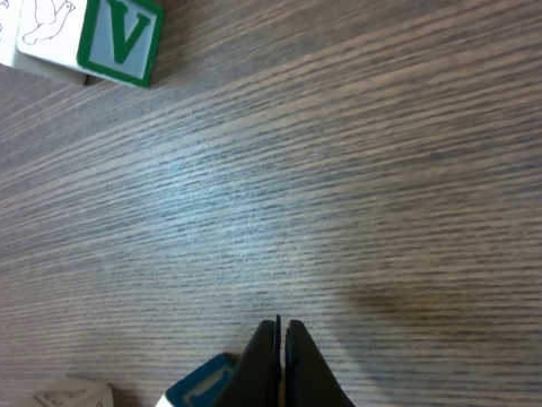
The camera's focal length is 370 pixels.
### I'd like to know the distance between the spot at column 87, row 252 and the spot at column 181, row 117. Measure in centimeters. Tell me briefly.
Roughly 7cm.

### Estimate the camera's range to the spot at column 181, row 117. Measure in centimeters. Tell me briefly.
Roughly 13cm from the viewpoint.

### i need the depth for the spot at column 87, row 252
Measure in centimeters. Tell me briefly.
About 16cm from the camera.

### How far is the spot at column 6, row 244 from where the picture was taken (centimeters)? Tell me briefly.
18cm from the camera.

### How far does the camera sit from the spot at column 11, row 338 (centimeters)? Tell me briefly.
About 19cm from the camera.

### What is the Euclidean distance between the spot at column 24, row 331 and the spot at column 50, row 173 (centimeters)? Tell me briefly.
About 8cm.

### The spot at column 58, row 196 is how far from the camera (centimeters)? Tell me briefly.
16cm, roughly.

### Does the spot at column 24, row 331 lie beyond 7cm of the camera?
Yes.

